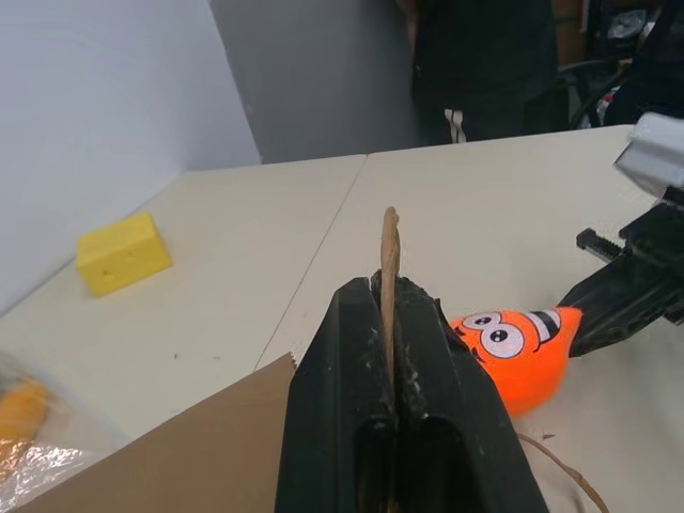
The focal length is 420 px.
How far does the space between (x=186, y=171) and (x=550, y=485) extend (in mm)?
811

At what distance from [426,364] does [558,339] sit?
180 millimetres

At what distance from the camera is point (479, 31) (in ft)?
2.827

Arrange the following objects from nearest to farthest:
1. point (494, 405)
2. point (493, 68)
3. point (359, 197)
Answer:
point (494, 405), point (359, 197), point (493, 68)

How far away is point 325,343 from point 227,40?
100.7cm

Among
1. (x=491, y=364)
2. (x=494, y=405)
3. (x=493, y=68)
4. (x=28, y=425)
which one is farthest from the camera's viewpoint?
(x=493, y=68)

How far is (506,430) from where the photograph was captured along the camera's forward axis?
0.058 metres

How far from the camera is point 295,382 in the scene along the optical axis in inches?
2.61

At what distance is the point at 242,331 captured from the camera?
1.350ft

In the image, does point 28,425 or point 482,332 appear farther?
point 28,425

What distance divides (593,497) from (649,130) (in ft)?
0.620

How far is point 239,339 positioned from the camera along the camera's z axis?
0.403 m

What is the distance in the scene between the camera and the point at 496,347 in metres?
0.213

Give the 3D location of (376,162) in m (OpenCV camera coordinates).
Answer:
(0.050, -0.143, 0.676)

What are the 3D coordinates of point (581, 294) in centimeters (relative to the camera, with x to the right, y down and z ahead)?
(12.9, 2.3, 22.8)

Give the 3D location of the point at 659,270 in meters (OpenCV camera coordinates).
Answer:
(0.150, 0.009, 0.200)

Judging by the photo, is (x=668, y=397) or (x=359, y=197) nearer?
(x=668, y=397)

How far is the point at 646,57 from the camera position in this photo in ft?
3.305

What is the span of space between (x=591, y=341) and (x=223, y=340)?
0.313 metres

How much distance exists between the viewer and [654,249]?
19.7 cm

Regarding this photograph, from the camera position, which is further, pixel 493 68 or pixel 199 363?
pixel 493 68

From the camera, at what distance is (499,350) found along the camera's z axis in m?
0.212

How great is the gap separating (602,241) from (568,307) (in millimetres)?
46
